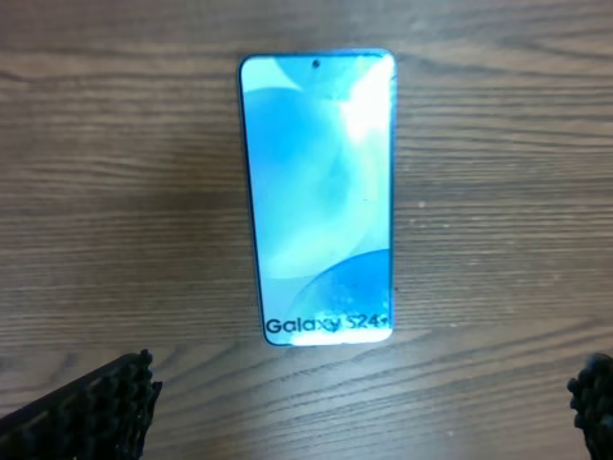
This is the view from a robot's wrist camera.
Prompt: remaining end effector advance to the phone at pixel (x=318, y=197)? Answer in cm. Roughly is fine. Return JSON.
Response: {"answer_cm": 13}

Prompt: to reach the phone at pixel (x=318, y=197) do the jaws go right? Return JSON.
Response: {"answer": false}

